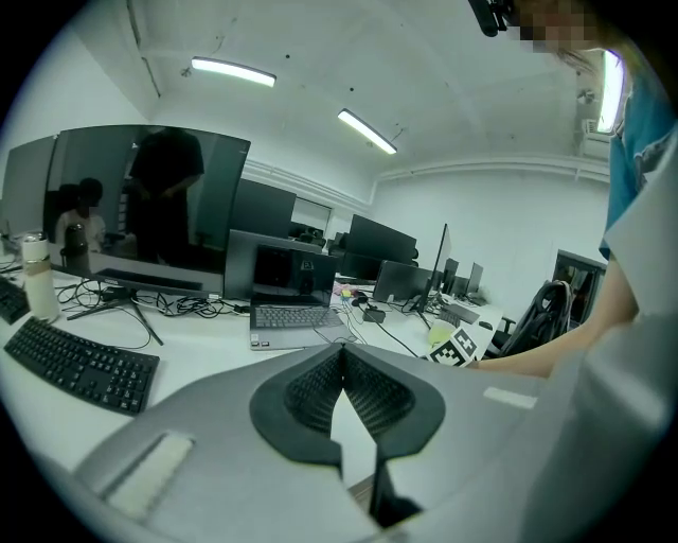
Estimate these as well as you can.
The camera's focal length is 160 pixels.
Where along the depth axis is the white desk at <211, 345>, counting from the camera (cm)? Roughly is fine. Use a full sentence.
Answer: The camera's distance to the white desk at <211, 345> comes out to 29 centimeters.
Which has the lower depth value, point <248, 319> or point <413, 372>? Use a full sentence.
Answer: Depth-wise, of point <248, 319> and point <413, 372>, the nearer is point <413, 372>.
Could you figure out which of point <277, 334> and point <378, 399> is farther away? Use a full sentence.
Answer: As for point <277, 334> and point <378, 399>, the farther away is point <277, 334>.
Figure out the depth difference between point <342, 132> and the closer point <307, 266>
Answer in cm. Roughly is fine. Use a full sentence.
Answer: Relative to point <307, 266>, point <342, 132> is further back by 201 centimeters.
